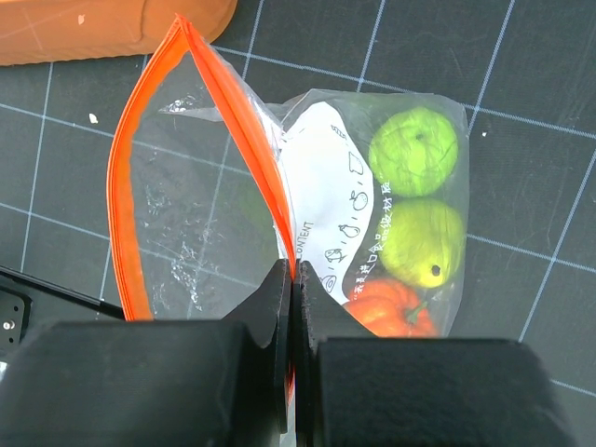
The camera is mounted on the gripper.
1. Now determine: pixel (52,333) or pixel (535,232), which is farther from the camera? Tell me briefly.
Pixel (535,232), by depth.
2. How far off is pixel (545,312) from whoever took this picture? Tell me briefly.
Roughly 0.328 m from the viewpoint.
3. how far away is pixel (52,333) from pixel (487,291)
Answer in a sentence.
That's roughly 0.363 m.
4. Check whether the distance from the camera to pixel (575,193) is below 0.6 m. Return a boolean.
True
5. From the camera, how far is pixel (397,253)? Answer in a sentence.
The camera is 0.321 m from pixel (397,253).
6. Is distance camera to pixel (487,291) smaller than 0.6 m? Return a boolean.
True
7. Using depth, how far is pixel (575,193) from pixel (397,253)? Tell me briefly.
Looks like 0.162 m.
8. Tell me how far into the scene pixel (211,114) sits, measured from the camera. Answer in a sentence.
Pixel (211,114) sits about 0.352 m away.
